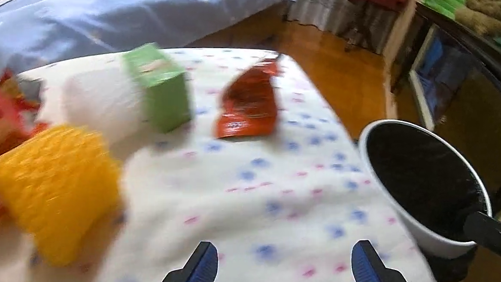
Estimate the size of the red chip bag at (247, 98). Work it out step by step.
Physical size ~ 5.6 cm
Edge pixels: (246, 136), (248, 69)
Size in the image = sqrt((248 - 246)**2 + (136 - 69)**2) = 67 px
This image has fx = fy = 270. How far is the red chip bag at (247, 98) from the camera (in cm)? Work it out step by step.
Depth = focal length * physical size / size in the image = 270 * 5.6 / 67 = 22.6 cm
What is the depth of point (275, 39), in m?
1.73
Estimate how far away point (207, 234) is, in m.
0.15
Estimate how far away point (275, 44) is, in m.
1.66
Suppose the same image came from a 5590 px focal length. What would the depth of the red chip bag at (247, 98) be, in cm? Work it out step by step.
Depth = focal length * physical size / size in the image = 5590 * 5.6 / 67 = 467.2 cm
